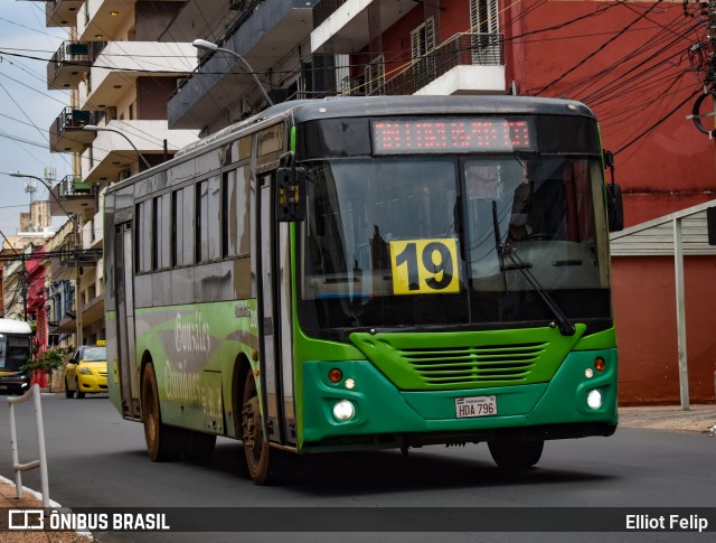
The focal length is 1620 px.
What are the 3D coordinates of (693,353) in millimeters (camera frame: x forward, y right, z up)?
(27766, 5752, -1402)

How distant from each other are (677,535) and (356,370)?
3593 millimetres

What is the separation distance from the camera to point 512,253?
42.8ft

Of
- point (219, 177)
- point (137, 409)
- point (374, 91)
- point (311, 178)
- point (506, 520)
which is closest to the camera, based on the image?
point (506, 520)

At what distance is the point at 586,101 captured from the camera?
31781 mm

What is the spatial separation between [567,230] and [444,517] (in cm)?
320

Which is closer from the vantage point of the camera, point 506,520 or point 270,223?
point 506,520

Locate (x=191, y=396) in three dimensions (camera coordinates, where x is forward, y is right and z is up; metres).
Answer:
(16.64, -1.71, -1.29)

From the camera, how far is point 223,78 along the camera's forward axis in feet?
159

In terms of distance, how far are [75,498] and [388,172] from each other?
160 inches

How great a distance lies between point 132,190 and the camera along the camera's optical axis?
63.9 feet

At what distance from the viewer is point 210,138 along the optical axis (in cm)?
1661

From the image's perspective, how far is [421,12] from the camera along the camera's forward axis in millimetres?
36719

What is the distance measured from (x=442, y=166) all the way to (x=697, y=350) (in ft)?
51.5

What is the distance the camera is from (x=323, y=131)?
13047 mm

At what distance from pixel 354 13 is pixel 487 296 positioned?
2537 centimetres

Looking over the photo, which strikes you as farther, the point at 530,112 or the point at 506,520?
the point at 530,112

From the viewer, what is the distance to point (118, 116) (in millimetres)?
77375

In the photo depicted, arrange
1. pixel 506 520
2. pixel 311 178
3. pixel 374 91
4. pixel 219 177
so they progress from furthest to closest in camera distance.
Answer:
pixel 374 91
pixel 219 177
pixel 311 178
pixel 506 520

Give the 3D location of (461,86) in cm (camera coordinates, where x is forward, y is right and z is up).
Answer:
(3172, 203, 362)

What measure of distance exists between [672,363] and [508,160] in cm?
1516

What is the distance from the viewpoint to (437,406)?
41.7 feet

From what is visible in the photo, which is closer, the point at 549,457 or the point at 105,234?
the point at 549,457
